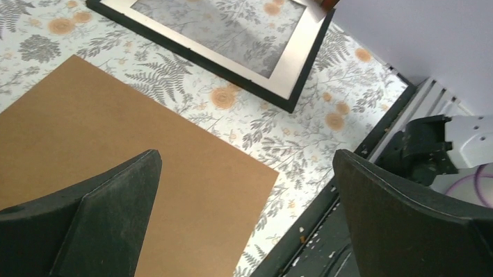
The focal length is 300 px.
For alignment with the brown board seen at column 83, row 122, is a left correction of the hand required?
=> yep
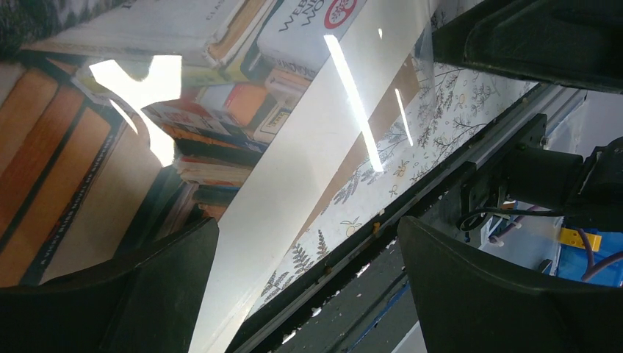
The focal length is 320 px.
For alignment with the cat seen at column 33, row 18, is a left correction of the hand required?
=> yep
